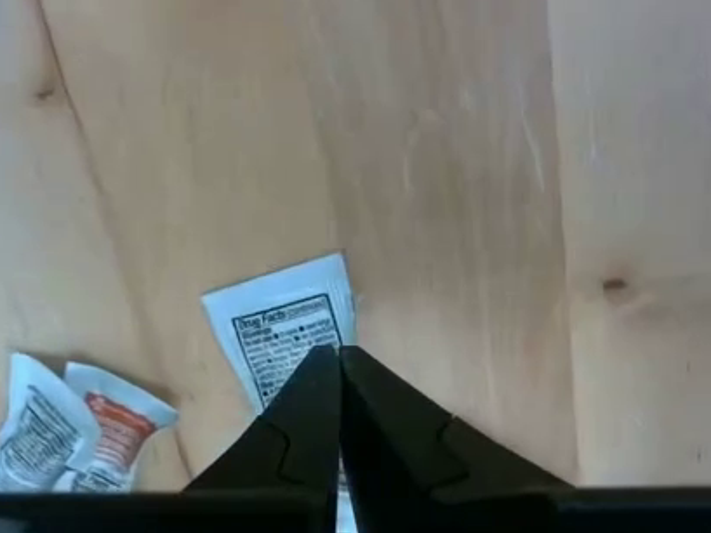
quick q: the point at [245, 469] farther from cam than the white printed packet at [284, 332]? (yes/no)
no
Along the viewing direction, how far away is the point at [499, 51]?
10 cm
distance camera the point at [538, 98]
11 cm
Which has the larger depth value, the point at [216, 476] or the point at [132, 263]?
the point at [132, 263]
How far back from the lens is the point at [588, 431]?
13 cm
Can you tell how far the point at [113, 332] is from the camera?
12 cm
